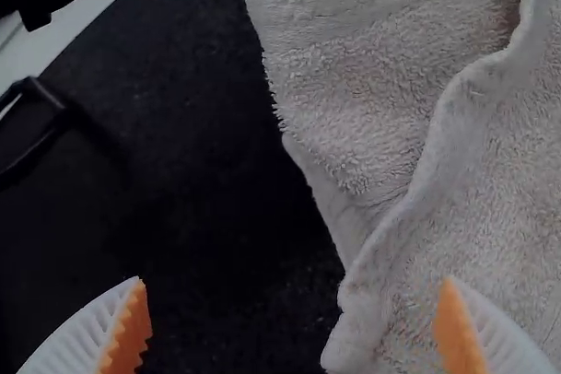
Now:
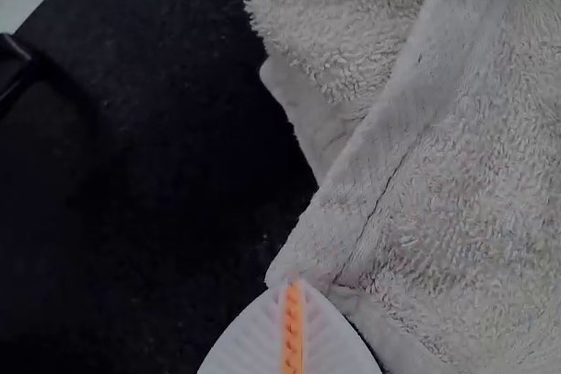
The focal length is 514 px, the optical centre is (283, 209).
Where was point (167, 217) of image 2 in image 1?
[200, 265]
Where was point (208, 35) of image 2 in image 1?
[233, 97]
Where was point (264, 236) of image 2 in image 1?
[288, 284]
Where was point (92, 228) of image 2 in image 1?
[129, 272]
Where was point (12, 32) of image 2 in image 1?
[37, 75]
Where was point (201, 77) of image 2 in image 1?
[227, 138]
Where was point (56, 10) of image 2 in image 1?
[81, 57]
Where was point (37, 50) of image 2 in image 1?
[67, 97]
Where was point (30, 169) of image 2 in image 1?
[65, 213]
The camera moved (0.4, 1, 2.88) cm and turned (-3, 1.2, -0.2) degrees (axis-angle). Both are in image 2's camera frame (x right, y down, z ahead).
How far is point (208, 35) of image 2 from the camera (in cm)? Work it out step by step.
Match in image 1: (233, 97)
Lens distortion: too large to triangulate
Depth by eye ≈ 22.1 cm
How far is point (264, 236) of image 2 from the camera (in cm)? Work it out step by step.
Match in image 1: (288, 284)
Lens distortion: small
Corrected for the turn = (288, 284) rotated by (3, -1.2, 0.2) degrees = (277, 257)
Disparity in y = 257 - 236 = 21 px
Pixels from centre = 257 - 209 = 48 px
Depth = (focal length * move down - pixels from centre * move ahead) / disparity = (514 * 1 - 48 * 2.88) / 21 = (514 - 138.24) / 21 = 375.76 / 21 = 17.9 cm
